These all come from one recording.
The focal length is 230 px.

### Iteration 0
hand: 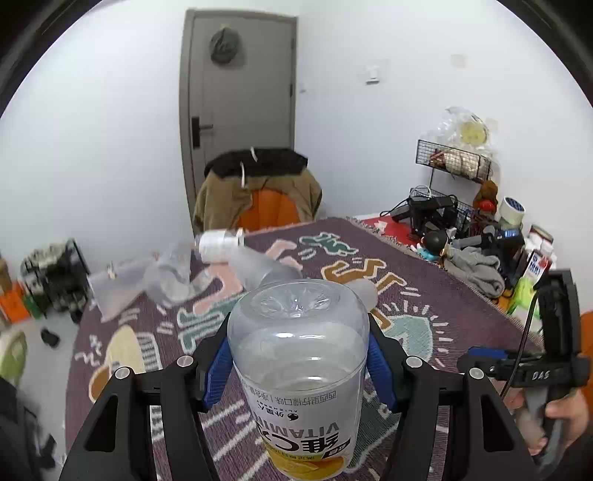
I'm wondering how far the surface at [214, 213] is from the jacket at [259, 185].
25.3 centimetres
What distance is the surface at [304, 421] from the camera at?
6.8 centimetres
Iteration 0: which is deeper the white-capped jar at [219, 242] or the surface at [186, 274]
the white-capped jar at [219, 242]
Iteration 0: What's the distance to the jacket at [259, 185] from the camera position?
103.5 centimetres

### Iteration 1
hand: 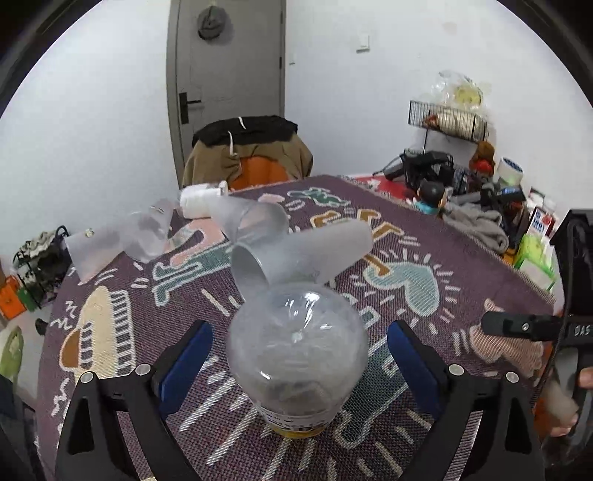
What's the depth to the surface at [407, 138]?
80.6 centimetres
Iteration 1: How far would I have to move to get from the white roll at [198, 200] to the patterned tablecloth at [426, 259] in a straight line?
41.2 centimetres
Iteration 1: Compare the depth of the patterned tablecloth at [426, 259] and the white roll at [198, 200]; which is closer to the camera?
the patterned tablecloth
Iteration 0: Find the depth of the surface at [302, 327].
7.2 centimetres
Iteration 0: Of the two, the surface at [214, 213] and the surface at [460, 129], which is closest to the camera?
the surface at [460, 129]
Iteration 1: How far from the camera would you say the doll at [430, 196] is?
41.3 centimetres
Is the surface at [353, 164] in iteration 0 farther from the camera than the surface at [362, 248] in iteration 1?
yes
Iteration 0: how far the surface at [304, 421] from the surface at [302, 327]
3.8 centimetres
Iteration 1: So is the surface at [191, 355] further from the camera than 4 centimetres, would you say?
yes
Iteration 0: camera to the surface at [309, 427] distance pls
6.9 centimetres
